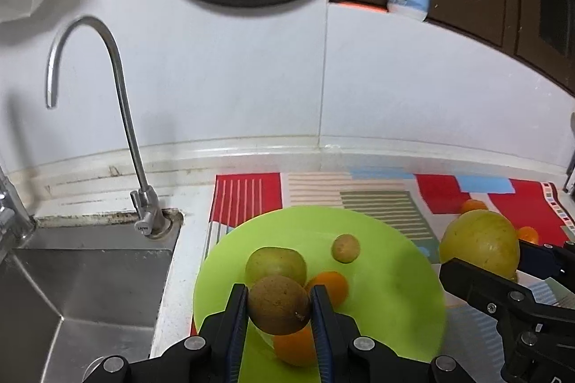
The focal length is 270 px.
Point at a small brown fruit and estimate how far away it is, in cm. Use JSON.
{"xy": [344, 249], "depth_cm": 25.2}
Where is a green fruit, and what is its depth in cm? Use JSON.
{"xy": [275, 265], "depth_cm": 20.6}
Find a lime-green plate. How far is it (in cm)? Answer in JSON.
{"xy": [394, 302], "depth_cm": 22.4}
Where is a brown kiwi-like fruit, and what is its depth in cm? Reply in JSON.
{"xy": [279, 304], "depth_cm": 10.4}
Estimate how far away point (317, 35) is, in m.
0.275
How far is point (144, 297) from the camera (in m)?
0.354
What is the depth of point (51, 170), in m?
0.346
